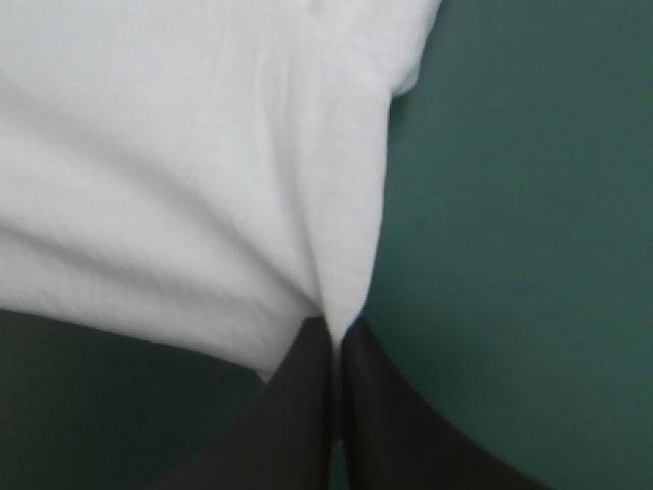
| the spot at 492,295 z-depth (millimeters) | 186 |
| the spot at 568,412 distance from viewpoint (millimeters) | 180 |
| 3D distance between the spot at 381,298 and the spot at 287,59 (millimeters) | 96 |
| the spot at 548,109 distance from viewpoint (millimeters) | 194 |
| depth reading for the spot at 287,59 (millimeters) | 190 |
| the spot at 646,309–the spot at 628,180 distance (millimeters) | 48 |
